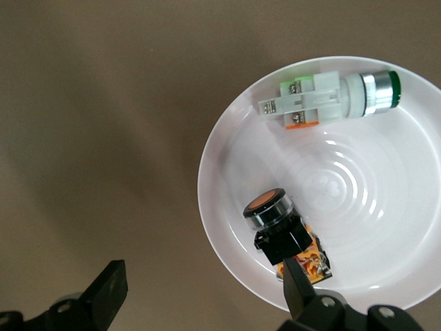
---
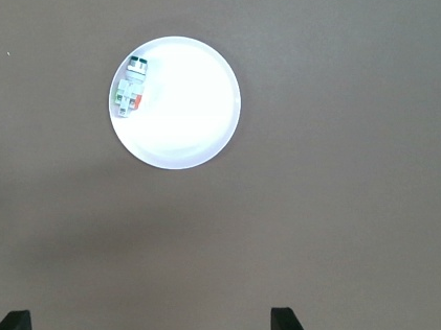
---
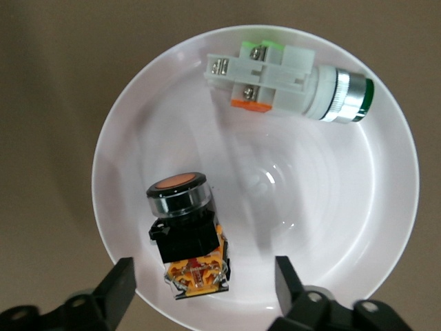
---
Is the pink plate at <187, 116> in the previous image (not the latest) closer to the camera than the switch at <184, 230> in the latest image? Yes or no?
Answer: no
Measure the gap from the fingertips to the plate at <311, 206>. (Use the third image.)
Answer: 75 millimeters
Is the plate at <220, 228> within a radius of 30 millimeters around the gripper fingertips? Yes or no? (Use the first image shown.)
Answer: no
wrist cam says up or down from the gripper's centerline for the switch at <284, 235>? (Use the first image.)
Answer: up
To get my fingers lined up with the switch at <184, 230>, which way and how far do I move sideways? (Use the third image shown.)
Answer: left by 10 millimeters
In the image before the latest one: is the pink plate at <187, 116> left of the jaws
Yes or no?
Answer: no
